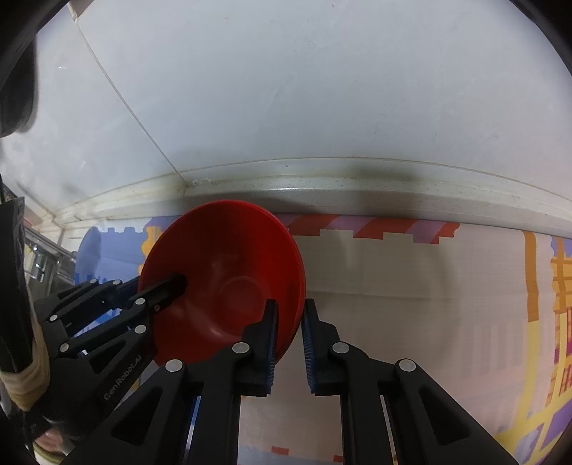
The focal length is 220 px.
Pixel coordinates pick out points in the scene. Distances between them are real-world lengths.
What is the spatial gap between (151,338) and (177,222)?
0.083 meters

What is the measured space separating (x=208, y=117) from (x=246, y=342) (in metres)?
0.138

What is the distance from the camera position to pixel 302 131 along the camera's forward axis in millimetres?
130

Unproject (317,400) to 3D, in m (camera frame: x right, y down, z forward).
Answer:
(0.021, 0.113, 0.133)

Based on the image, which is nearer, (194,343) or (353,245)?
(194,343)

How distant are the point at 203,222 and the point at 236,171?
2.12 inches

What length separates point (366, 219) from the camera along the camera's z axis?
0.173m

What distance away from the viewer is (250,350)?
0.074 m

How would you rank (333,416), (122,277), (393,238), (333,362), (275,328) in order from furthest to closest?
1. (122,277)
2. (393,238)
3. (333,416)
4. (275,328)
5. (333,362)

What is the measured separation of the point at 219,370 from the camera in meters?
0.062

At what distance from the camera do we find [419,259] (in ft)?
0.504

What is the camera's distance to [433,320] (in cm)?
13.6

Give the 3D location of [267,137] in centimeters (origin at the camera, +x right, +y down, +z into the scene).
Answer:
(-1.5, -7.5, 13.8)

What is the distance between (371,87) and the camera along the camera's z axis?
0.302 ft

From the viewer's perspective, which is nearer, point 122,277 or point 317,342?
point 317,342

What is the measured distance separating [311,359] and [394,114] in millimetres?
137

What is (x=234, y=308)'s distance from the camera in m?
0.161

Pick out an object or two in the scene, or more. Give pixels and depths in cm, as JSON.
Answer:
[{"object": "mat", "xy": [411, 286], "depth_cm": 14.9}]
